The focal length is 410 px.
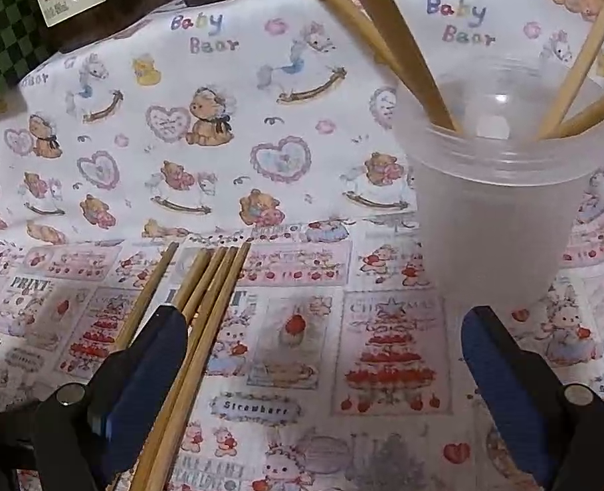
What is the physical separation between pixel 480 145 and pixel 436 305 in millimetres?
102

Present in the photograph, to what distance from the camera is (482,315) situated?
0.325ft

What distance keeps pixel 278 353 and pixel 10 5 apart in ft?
0.938

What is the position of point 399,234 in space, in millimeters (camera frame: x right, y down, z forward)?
(60, -6, 247)

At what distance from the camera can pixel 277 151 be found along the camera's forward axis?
0.239 metres

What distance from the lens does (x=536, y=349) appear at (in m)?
0.167

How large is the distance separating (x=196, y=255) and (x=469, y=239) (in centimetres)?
17.9

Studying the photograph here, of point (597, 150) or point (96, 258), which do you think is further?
point (96, 258)

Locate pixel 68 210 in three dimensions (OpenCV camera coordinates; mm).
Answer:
(-190, -24, 291)

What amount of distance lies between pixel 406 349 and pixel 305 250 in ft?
0.312

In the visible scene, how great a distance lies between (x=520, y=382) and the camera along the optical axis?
0.244 ft

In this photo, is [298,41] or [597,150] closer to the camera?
[597,150]

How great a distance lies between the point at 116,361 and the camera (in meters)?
0.086

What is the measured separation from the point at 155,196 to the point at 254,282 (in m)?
0.096

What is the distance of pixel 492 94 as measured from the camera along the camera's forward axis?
0.620 feet

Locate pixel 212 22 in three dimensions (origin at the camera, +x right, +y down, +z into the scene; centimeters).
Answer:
(-4.8, -11.3, 18.4)

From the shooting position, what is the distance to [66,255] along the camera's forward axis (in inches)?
12.02

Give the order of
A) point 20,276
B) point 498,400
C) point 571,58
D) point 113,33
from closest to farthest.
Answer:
point 498,400 < point 571,58 < point 113,33 < point 20,276

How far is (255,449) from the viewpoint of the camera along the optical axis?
167 mm

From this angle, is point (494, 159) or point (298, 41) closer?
point (494, 159)

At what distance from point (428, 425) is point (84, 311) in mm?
228

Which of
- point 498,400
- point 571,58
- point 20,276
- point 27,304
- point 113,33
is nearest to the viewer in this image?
point 498,400

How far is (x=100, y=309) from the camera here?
0.830 ft
